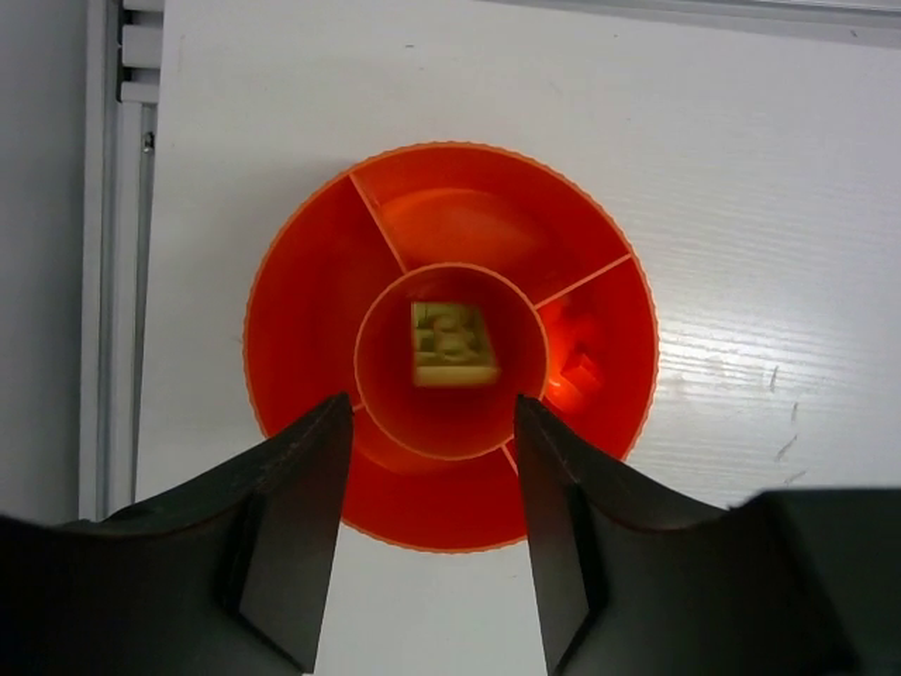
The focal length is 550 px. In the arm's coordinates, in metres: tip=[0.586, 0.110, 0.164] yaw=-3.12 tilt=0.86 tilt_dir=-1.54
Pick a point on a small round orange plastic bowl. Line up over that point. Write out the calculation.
Small round orange plastic bowl: pixel (473, 224)
Going straight down, the gripper lands at: (435, 393)
Offset right in the image ≈ 0.016 m
Offset up in the image ≈ 0.071 m
Image right, in the arm's axes = (cos(yaw), sin(yaw)) = (cos(-3.12), sin(-3.12)) = (-1.000, -0.022)
Image up, in the arm's axes = (-sin(yaw), cos(yaw)) = (0.022, -1.000)
Move = offset right × image right + offset up × image up = 0.016 × (-1.000, -0.022) + 0.071 × (0.022, -1.000) = (-0.014, -0.071) m
Target = tip + move = (0.586, 0.110) + (-0.014, -0.071) = (0.572, 0.039) m
Distance to move = √((-0.014)² + (-0.071)²) = 0.072 m
Lined up before the move (within 0.02 m)? 0.072 ≥ 0.02, so no
